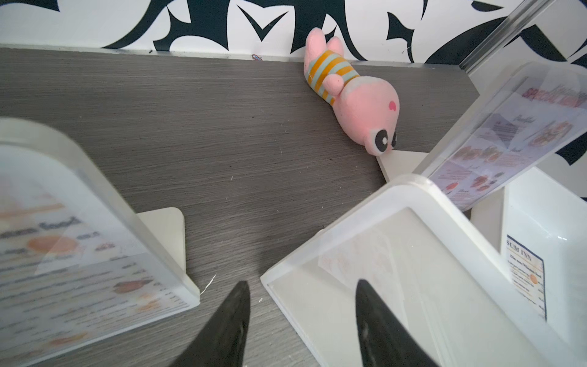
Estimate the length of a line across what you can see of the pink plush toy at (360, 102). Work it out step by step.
Physical size ≈ 18.5 cm
Endpoints: (305, 53), (394, 132)
Apparent size = √((394 - 305)² + (132 - 53)²) = 119 px
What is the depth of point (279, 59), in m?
0.419
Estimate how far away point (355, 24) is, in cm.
41.4
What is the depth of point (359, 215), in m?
0.108
